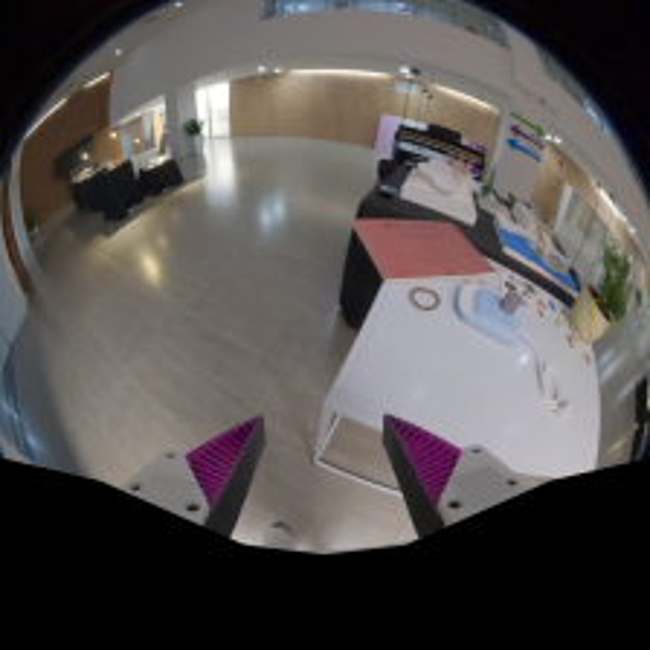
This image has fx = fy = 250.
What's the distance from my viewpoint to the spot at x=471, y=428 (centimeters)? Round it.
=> 35 centimeters
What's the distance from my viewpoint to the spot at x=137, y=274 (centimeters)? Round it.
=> 170 centimeters
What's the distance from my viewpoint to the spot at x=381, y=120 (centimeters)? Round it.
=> 391 centimeters
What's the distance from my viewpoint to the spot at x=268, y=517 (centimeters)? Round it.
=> 88 centimeters
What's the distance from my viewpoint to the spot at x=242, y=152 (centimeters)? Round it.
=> 404 centimeters
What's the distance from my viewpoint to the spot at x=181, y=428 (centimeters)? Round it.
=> 107 centimeters
